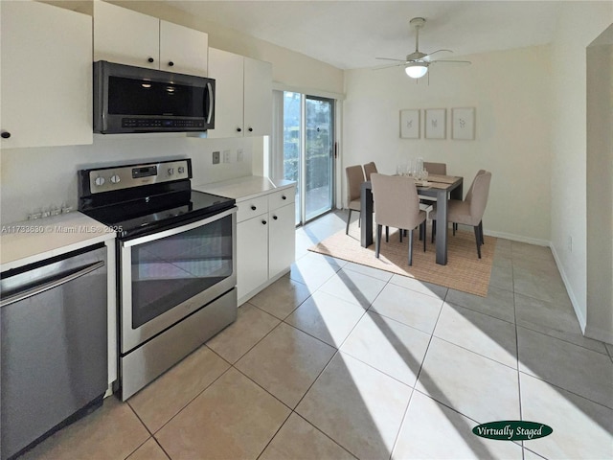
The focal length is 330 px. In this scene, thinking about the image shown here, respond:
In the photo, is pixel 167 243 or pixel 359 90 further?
pixel 359 90

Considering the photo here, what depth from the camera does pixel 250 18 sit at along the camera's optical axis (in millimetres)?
2869

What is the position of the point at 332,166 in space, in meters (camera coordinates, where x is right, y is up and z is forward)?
(0.45, 1.10, 5.61)

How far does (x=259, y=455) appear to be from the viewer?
1.42 meters

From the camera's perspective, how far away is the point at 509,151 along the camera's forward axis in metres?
4.17

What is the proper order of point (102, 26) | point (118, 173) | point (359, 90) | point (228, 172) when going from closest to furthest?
point (102, 26)
point (118, 173)
point (228, 172)
point (359, 90)

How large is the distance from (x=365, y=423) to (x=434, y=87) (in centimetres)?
444

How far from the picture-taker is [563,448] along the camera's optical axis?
1.44 metres

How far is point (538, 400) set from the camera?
5.55 ft

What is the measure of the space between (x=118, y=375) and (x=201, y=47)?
2.13 meters

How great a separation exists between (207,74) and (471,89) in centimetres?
356

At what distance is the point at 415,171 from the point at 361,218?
0.86 meters

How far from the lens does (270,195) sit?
2.74m

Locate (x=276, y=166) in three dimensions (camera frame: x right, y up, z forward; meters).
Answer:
(-0.37, 0.79, 4.02)

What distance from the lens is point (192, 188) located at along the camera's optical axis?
2701 mm

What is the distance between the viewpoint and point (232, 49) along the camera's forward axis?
10.2ft

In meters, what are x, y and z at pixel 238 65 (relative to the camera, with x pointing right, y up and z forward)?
(-0.54, 1.32, 2.62)

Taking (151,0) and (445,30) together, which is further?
(445,30)

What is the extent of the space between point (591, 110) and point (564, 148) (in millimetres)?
965

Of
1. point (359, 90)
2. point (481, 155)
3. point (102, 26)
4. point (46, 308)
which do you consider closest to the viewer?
point (46, 308)

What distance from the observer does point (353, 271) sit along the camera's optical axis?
3.26 metres

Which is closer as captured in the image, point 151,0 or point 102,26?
point 102,26

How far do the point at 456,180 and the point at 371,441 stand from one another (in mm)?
3158
